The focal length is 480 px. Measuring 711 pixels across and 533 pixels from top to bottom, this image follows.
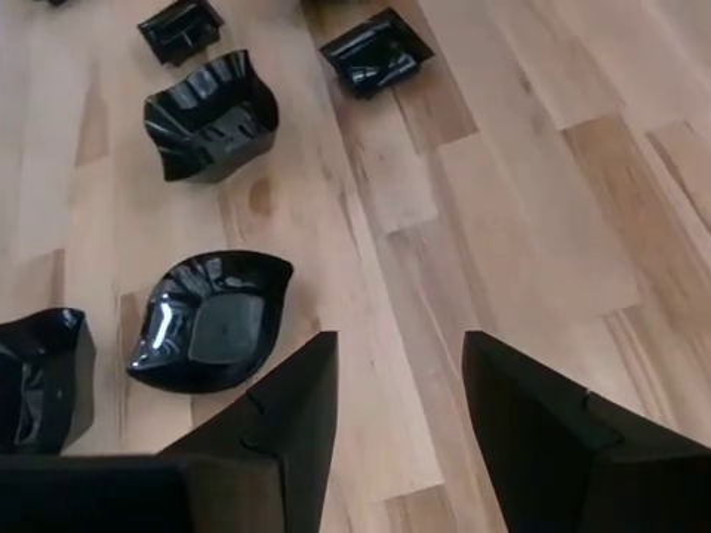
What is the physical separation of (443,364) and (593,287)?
0.091 metres

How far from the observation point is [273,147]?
34.7 centimetres

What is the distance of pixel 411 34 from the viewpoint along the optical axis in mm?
337

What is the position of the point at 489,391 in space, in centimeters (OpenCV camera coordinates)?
(2.4, 2.3, 8.7)

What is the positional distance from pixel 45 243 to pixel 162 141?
0.416 feet

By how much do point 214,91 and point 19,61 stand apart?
261mm

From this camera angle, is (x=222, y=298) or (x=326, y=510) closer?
(x=326, y=510)

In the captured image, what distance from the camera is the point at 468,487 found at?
0.235 m

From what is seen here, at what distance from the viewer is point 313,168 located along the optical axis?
1.088ft

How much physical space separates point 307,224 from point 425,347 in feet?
0.368

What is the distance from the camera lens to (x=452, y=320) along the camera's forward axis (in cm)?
26.9

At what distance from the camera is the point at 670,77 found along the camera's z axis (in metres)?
0.293

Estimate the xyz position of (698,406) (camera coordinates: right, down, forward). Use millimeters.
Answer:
(164, 67, 225)

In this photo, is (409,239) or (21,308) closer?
(409,239)

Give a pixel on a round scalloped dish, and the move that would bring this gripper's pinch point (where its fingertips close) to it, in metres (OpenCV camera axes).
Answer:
[208,320], offset (-0.100, 0.014, 0.178)

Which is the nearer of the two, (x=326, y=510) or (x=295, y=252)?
(x=326, y=510)

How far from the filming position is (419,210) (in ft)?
0.983

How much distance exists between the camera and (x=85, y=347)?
0.307 m
